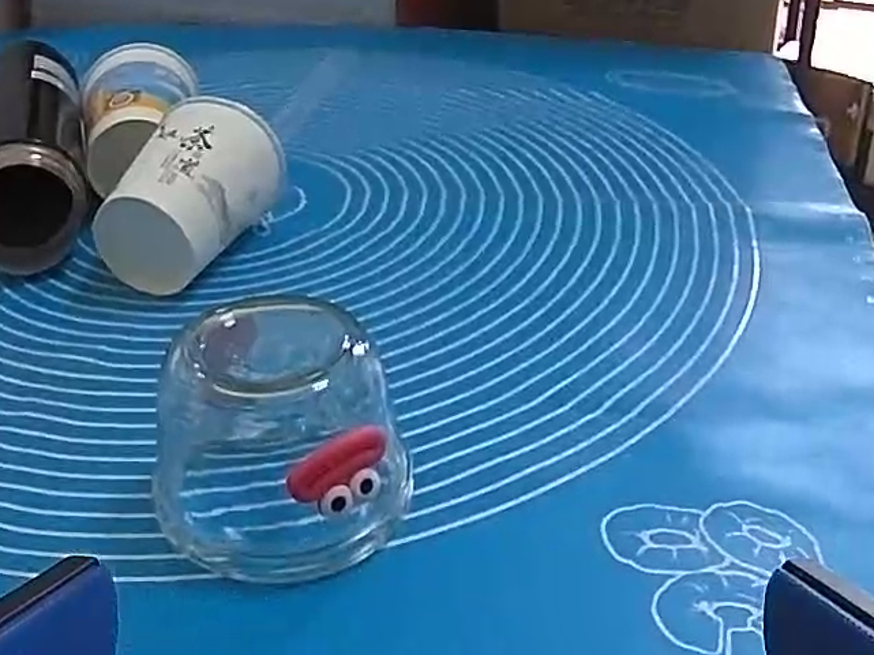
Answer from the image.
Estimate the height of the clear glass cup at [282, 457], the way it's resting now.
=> 62 mm
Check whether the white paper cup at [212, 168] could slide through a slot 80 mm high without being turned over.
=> Yes
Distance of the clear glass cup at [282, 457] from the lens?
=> 278 mm
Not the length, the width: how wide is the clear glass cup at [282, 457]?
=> 71 mm
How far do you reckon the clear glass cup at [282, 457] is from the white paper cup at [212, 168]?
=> 195 mm
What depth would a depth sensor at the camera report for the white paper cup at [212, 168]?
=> 431 mm
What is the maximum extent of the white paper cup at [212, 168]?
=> 97 mm
